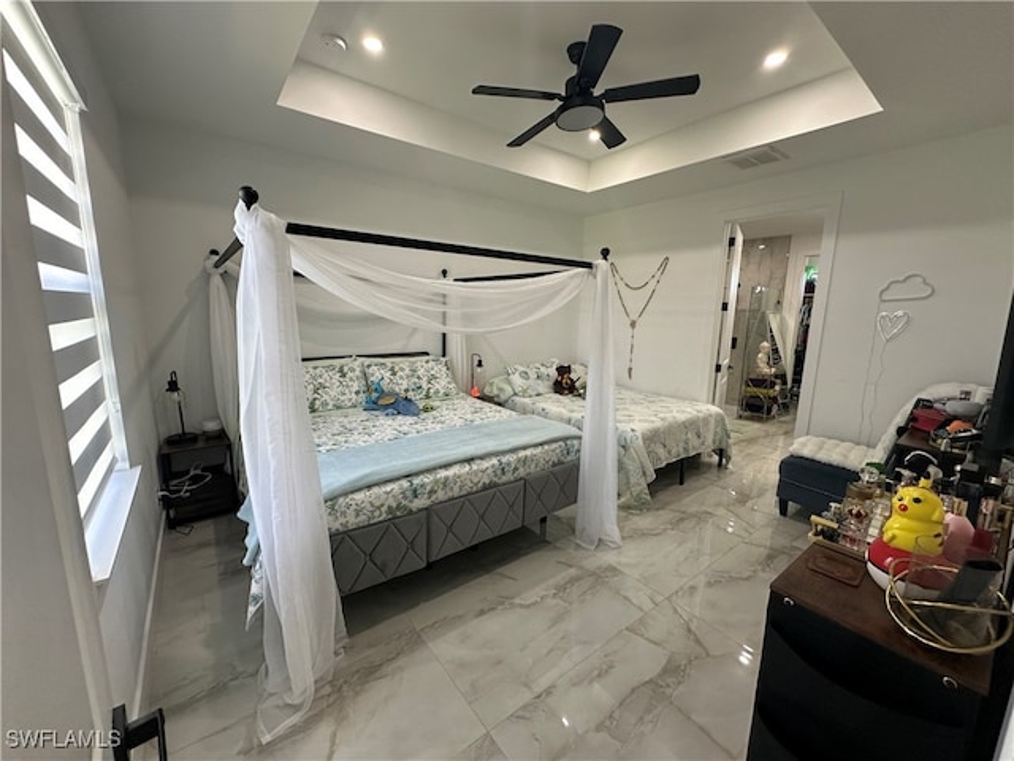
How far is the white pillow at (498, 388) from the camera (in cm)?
431.1
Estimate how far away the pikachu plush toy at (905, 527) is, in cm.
103.2
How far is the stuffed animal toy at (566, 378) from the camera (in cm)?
450.8
